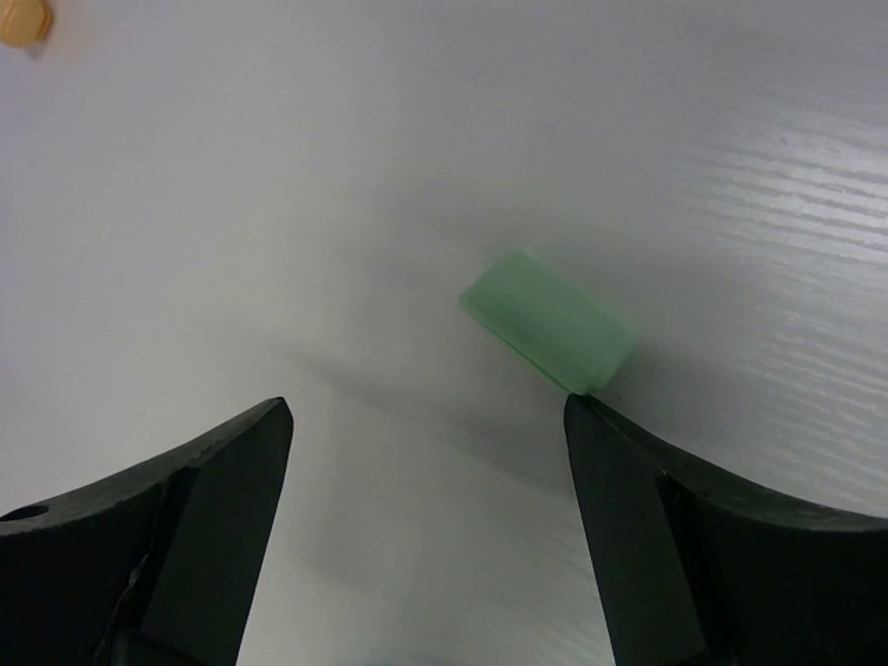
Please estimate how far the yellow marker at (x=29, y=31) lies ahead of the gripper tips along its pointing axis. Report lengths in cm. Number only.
15.3

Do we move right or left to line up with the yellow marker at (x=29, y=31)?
left

